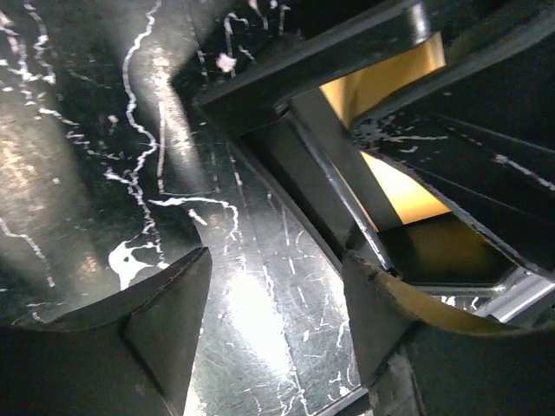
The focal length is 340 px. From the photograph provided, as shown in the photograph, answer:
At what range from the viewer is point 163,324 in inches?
3.55

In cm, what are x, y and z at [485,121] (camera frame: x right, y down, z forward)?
(5.4, -2.4, 8.8)

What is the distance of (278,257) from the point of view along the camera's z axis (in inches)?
7.05

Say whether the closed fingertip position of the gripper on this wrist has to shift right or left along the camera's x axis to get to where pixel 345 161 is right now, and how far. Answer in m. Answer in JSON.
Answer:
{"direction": "right", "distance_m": 0.029}

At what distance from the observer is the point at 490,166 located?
0.307 feet

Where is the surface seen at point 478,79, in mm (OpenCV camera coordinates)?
(49, -33, 83)

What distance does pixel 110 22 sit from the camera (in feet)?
0.353

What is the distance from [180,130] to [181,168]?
1.5 centimetres

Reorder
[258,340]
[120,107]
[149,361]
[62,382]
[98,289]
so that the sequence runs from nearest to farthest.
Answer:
[62,382] < [149,361] < [120,107] < [98,289] < [258,340]

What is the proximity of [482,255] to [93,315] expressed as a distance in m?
0.138

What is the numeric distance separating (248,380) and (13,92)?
189 millimetres

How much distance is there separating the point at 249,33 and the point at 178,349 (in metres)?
0.114

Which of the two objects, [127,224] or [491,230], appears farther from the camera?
[127,224]

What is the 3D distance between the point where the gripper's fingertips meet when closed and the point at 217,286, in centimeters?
4.0

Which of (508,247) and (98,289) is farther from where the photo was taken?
(98,289)

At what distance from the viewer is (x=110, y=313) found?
74 millimetres

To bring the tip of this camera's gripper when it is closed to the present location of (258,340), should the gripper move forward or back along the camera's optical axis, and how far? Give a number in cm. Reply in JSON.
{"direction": "forward", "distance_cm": 5.0}

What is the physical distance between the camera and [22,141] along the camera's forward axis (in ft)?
0.362

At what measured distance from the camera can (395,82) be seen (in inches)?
4.61

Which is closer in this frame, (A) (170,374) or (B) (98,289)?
(A) (170,374)

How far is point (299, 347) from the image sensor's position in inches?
8.58

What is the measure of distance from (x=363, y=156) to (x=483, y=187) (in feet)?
0.157

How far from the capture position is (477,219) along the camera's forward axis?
0.099 meters

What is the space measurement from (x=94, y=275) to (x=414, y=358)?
12.6 centimetres

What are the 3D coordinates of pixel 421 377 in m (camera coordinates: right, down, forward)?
(0.028, 0.033, 0.066)

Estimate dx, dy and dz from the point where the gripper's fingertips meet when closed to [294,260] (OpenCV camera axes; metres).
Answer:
(0.010, 0.007, 0.035)

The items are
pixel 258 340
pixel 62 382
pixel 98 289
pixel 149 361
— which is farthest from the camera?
pixel 258 340
